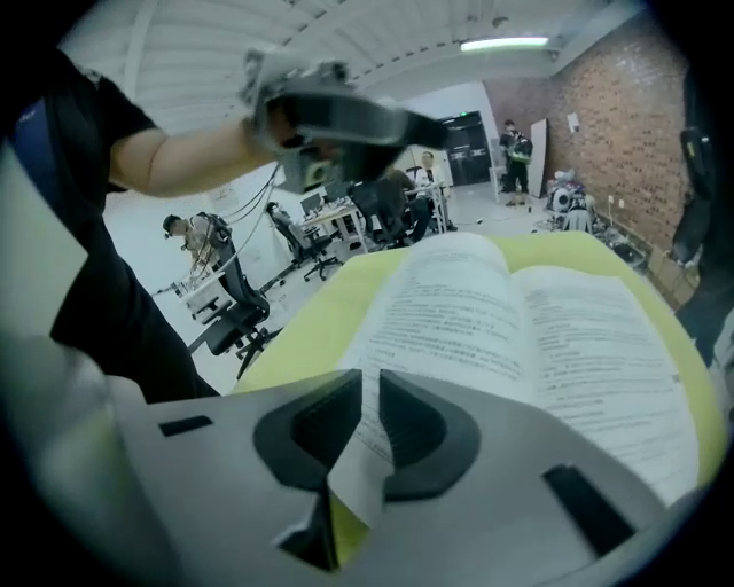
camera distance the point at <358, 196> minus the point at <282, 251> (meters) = -1.6
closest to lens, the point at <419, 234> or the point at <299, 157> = point at <299, 157>
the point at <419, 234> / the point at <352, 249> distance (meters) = 1.5
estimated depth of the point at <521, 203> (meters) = 2.6
